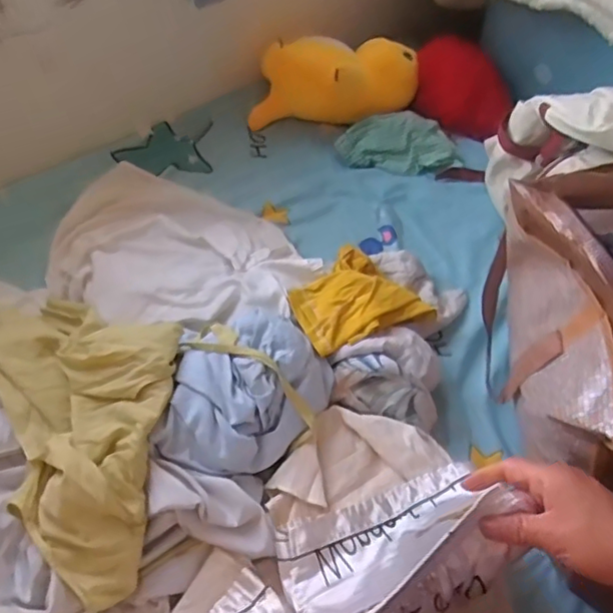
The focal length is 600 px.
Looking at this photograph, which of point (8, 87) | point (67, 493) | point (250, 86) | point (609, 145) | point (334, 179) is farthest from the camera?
point (250, 86)

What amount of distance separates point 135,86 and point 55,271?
0.438m

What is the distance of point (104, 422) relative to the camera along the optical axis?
2.533 feet

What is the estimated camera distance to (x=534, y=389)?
0.678m

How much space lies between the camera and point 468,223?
1110 millimetres

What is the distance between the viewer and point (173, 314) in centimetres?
93.8

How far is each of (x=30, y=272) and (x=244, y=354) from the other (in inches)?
22.58

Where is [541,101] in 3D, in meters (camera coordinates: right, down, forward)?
(0.395, -0.344, 1.001)

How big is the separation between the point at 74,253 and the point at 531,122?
82.7 centimetres

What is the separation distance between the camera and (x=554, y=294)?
710mm

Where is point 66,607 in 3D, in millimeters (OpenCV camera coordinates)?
(-268, 336, 664)

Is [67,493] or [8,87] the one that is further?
[8,87]

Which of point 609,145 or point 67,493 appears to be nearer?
point 67,493

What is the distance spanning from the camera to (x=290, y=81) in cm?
124.1

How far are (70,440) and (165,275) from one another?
33.0 centimetres

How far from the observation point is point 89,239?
3.432 feet

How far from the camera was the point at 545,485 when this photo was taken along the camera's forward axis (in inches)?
15.76

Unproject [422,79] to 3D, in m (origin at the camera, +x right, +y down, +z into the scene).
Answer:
(0.243, -0.476, 1.250)

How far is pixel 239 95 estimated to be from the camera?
1349mm

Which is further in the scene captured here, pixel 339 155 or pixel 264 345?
pixel 339 155

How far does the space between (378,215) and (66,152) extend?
0.609 meters

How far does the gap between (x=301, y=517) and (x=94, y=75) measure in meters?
0.901

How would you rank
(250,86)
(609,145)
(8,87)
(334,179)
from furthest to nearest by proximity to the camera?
(250,86), (334,179), (8,87), (609,145)
